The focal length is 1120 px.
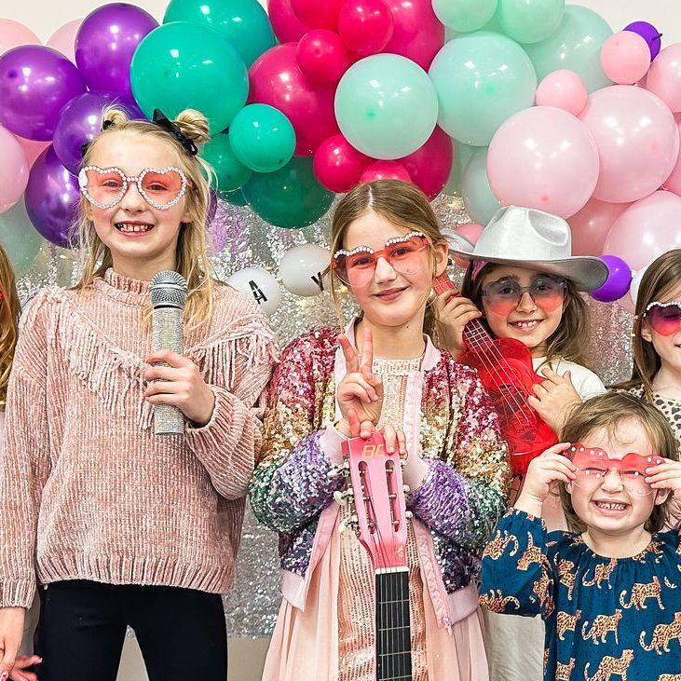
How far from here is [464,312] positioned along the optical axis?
99.5 inches

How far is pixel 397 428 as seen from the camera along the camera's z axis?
82.0 inches

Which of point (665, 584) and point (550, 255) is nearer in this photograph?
point (665, 584)

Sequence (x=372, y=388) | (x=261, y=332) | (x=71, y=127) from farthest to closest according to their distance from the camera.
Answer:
(x=71, y=127)
(x=261, y=332)
(x=372, y=388)

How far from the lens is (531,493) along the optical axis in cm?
193

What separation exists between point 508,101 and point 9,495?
5.41 ft

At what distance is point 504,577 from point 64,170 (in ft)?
5.73

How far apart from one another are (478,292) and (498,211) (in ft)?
1.19

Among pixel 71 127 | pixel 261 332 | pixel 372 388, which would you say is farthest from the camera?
pixel 71 127

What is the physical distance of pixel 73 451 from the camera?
2067mm

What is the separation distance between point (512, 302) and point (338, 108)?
0.70 meters

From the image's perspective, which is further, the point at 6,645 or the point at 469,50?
the point at 469,50

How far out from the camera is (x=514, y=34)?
3.06 meters

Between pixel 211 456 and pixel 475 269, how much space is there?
0.96 metres

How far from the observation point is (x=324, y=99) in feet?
9.76

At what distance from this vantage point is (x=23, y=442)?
2.09 metres

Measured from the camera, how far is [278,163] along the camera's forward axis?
294cm

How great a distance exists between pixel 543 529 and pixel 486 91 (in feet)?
4.63

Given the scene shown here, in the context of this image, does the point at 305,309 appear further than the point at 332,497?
Yes

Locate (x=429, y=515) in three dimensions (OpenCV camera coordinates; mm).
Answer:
(161, 315, 2005)

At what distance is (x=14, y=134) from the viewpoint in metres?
3.09

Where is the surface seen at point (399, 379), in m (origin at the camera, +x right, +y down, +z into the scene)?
(0.11, 0.08, 2.14)

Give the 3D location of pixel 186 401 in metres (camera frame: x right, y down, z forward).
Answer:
(-0.26, 0.10, 1.91)
